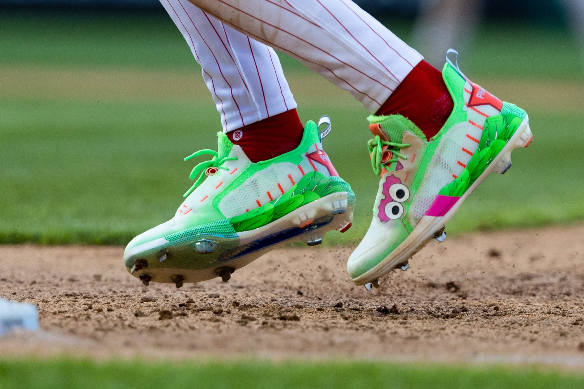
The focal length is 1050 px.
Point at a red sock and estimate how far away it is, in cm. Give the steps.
Location: (421, 99)
Edges: (407, 75), (439, 130)
Size in the image = √((439 − 407)² + (130 − 75)²) = 64 px
Physical size ≈ 8.0 cm
Depth = focal length × physical size ÷ size in the image = 1050 × 8.0 ÷ 64 = 131.2 cm
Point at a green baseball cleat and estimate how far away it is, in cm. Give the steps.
Location: (432, 173)
Edges: (350, 276), (492, 96)
Size in the image = √((492 − 350)² + (276 − 96)²) = 229 px
Physical size ≈ 29.3 cm
Depth = focal length × physical size ÷ size in the image = 1050 × 29.3 ÷ 229 = 134.3 cm
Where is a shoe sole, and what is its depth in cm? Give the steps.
Location: (238, 247)
Edges: (129, 272), (352, 211)
Size in the image = √((352 − 129)² + (272 − 211)²) = 231 px
Physical size ≈ 30.6 cm
Depth = focal length × physical size ÷ size in the image = 1050 × 30.6 ÷ 231 = 139.1 cm
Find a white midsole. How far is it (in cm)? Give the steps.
Location: (440, 221)
Edges: (356, 284), (529, 130)
Size in the image = √((529 − 356)² + (284 − 130)²) = 232 px
Physical size ≈ 29.7 cm
Depth = focal length × physical size ÷ size in the image = 1050 × 29.7 ÷ 232 = 134.4 cm
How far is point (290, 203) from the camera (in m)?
1.386
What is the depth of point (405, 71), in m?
1.299
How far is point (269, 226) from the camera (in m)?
1.389
